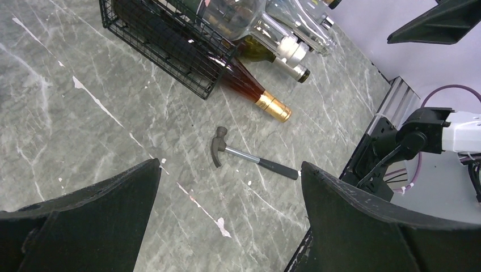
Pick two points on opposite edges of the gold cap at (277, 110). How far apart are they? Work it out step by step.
Actual size ≈ 6.1 cm
Endpoints: (260, 97), (288, 118)
Size in pixels = √((288 − 260)² + (118 − 97)²) = 35 px
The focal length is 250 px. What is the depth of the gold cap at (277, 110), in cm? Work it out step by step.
Distance from the camera = focal length × actual size ÷ size in pixels = 250 × 6.1 ÷ 35 = 43.6 cm
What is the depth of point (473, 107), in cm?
63.6
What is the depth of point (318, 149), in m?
0.492
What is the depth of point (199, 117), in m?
0.409
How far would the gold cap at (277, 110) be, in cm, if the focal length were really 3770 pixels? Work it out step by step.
Distance from the camera = focal length × actual size ÷ size in pixels = 3770 × 6.1 ÷ 35 = 657.1 cm
